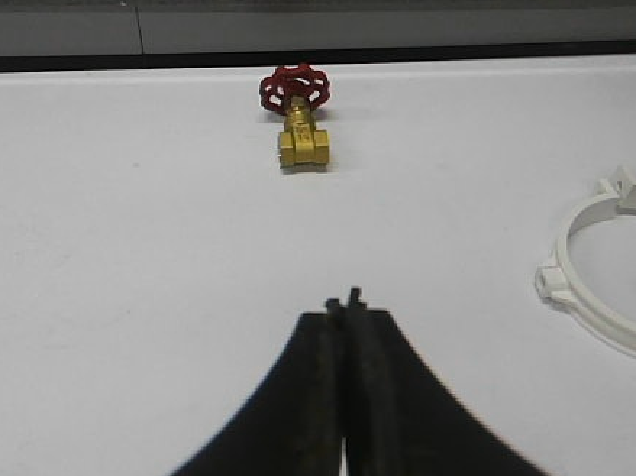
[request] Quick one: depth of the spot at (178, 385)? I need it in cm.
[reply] 37.5 centimeters
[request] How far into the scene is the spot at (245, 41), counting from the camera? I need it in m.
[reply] 0.575 meters
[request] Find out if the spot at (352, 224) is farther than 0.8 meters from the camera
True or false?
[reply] false
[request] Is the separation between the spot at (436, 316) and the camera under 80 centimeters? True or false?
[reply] true
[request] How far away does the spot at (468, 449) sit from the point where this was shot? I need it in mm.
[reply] 77 millimeters
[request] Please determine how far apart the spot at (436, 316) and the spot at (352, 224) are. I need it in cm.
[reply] 8.6 centimeters
